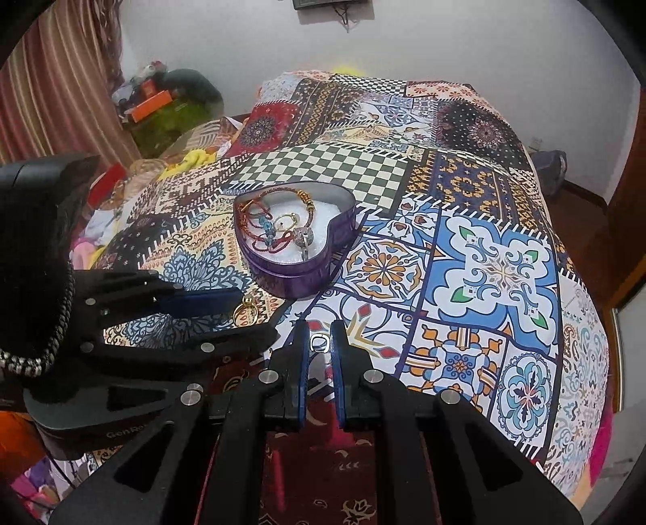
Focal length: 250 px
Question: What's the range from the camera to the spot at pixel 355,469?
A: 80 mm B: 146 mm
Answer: A: 80 mm

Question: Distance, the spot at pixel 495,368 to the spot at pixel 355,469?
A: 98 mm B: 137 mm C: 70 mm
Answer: A: 98 mm

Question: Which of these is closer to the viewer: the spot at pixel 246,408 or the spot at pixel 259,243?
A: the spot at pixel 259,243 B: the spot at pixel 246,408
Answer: B: the spot at pixel 246,408

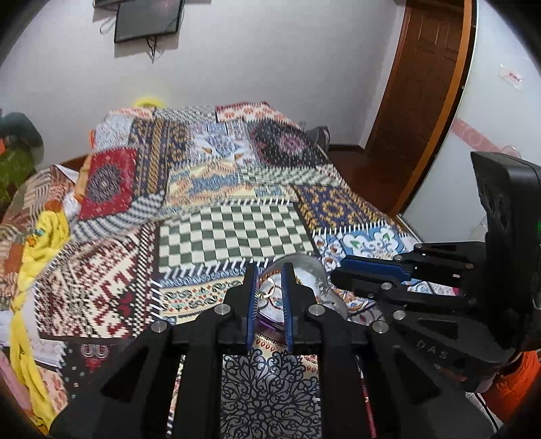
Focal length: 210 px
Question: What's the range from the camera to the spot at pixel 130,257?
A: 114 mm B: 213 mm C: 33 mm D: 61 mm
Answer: B: 213 mm

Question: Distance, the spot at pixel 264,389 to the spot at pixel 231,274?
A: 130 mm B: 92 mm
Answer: A: 130 mm

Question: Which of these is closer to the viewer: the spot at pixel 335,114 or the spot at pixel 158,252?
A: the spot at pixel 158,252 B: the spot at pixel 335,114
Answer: A: the spot at pixel 158,252

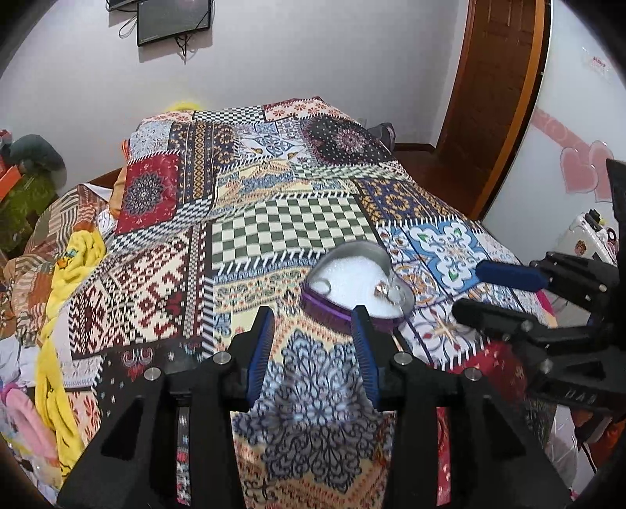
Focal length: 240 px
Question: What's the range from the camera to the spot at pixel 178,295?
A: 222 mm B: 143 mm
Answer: A: 222 mm

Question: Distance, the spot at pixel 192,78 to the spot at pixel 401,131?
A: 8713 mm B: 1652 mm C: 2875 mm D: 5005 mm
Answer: B: 1652 mm

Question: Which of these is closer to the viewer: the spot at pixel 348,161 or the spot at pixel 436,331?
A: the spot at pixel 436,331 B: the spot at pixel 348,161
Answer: A: the spot at pixel 436,331

